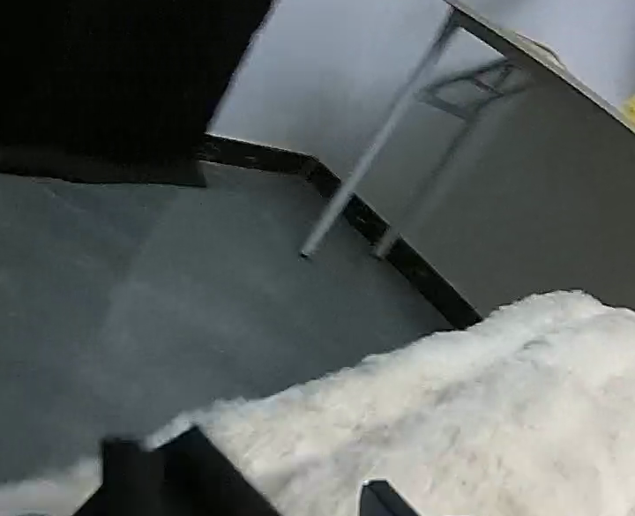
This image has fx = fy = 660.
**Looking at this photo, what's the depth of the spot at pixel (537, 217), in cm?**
158.6 cm

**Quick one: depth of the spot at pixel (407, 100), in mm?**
1449 mm

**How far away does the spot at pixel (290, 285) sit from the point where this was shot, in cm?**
145.8 cm

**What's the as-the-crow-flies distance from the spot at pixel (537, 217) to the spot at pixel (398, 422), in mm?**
1436 mm

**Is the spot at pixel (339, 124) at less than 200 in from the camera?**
yes

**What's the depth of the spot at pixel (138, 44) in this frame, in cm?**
127.0 cm

